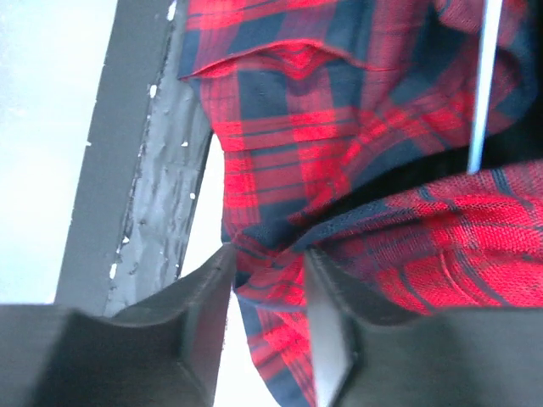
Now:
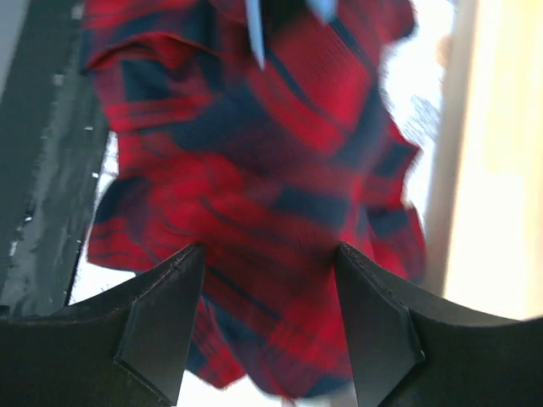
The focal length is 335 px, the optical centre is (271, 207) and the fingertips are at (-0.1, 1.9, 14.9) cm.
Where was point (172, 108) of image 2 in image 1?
[290, 126]
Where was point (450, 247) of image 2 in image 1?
out of view
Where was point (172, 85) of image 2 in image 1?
[291, 99]
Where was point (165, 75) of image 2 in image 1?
[285, 88]
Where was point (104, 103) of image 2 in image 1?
[212, 120]
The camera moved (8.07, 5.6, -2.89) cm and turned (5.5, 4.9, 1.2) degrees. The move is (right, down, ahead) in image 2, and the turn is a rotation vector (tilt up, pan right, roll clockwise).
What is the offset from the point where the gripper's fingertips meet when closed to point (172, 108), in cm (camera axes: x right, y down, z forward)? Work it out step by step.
Match in image 1: (290, 126)
Lens distortion: small
With the camera's turn undone = (290, 126) rotated by (-5.5, -4.9, -1.2) degrees = (260, 159)
Parallax in x = 260 - 172 = 88 px
Pixels from centre = 260 - 271 = -11 px
Depth = (focal length · move right - pixels from centre · move ahead) / parallax = (335 · 8.07 - (-11) · (-2.89)) / 88 = (2703.45 - 31.79) / 88 = 2671.66 / 88 = 30.4 cm
Right of the camera = (x - centre x) · depth / focal length = (172 - 271) · 30.4 / 335 = -9.0 cm
Down from the camera = (y - centre y) · depth / focal length = (108 - 207) · 30.4 / 335 = -9.0 cm
Offset = (right, down, depth) - fingertips = (-9.0, -9.0, 30.4) - (-0.1, 1.9, 14.9) = (-8.9, -10.9, 15.5) cm
Would closing now pinch that exact spot? no
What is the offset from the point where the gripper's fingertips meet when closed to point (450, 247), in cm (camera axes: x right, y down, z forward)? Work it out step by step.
Match in image 1: out of view, so can't triangulate
Depth ≈ 30.7 cm
Right of the camera = (x - centre x) · depth / focal length = (450 - 271) · 30.7 / 335 = 16.4 cm
Down from the camera = (y - centre y) · depth / focal length = (247 - 207) · 30.7 / 335 = 3.7 cm
Offset = (right, down, depth) - fingertips = (16.4, 3.7, 30.7) - (-0.1, 1.9, 14.9) = (16.5, 1.8, 15.8) cm
Would closing now pinch that exact spot? no
